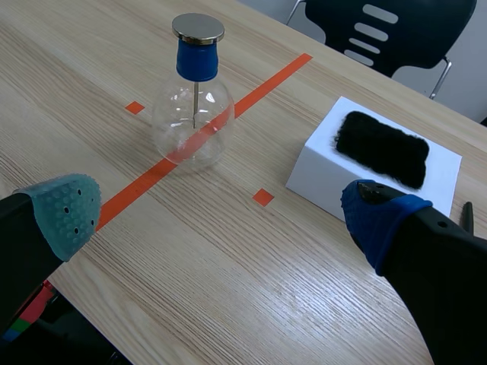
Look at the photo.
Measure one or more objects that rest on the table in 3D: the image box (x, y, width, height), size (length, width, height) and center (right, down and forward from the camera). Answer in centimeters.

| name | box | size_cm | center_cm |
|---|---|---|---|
| white box | [286, 97, 175, 124] | [15.4, 11.2, 8.4] | [14.8, -1.2, 34.5] |

